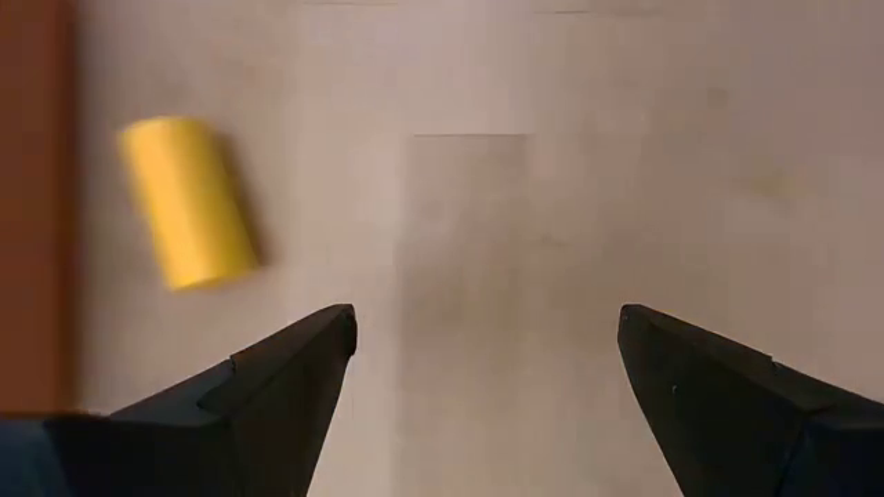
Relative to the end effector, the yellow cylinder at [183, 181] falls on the left.
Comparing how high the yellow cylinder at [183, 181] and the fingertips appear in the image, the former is higher.
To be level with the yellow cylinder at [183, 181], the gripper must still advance 62 millimeters.
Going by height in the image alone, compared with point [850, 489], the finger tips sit higher.
